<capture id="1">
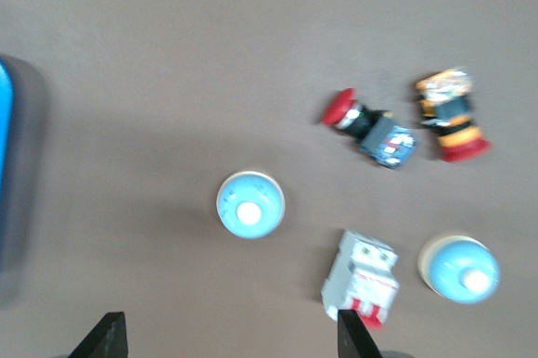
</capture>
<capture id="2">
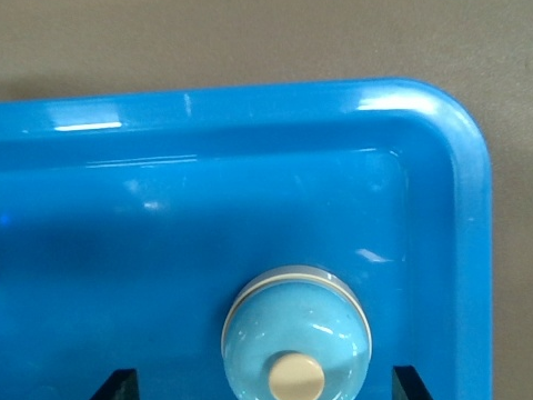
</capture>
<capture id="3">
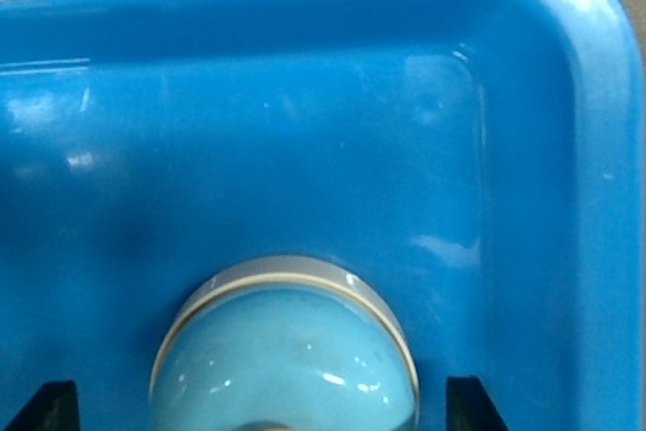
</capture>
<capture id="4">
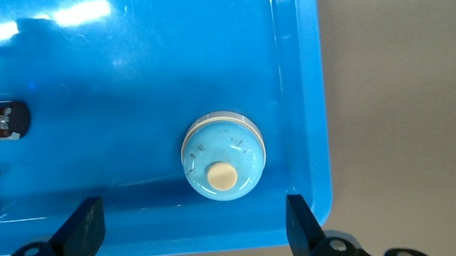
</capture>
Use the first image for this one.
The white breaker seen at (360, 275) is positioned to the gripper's right.
